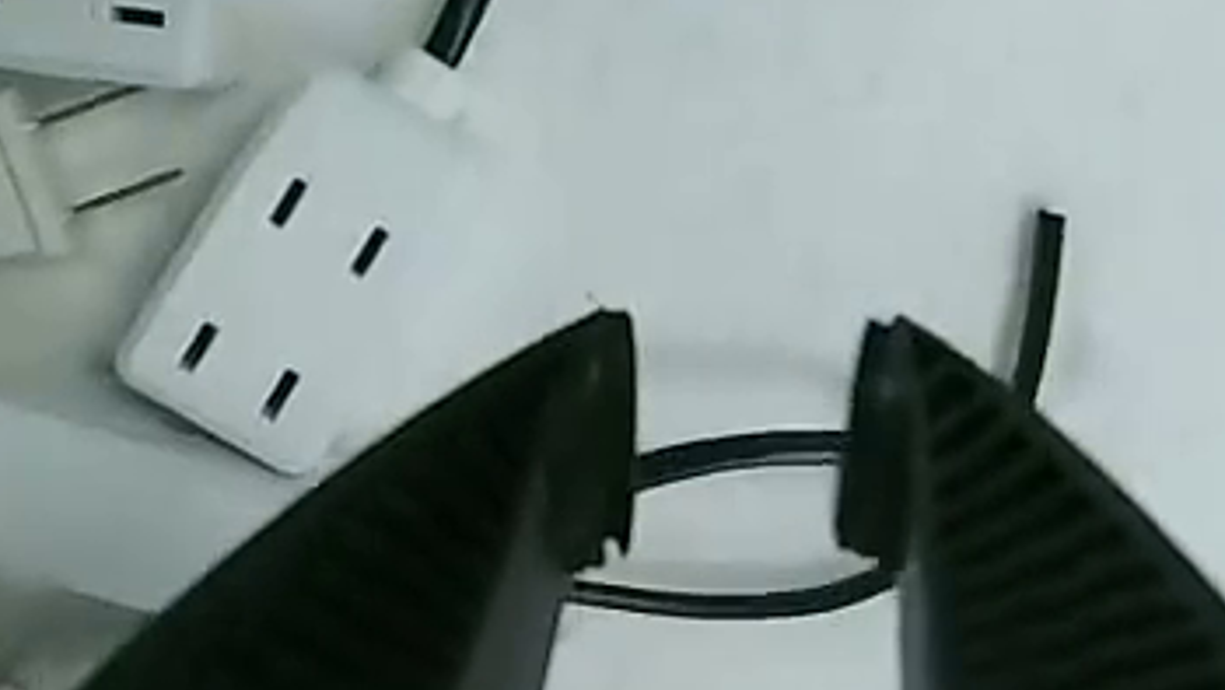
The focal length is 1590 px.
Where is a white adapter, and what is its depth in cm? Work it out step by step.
Position in the image: (327, 302)
Endpoints: (243, 449), (463, 104)
Apparent size = √((463 - 243)² + (449 - 104)²) = 409 px
Real size ≈ 5.4 cm
Depth = focal length × real size / apparent size = 1590 × 5.4 / 409 = 21.0 cm
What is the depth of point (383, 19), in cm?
22.3
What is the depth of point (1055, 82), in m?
0.22
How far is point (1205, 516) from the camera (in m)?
0.23
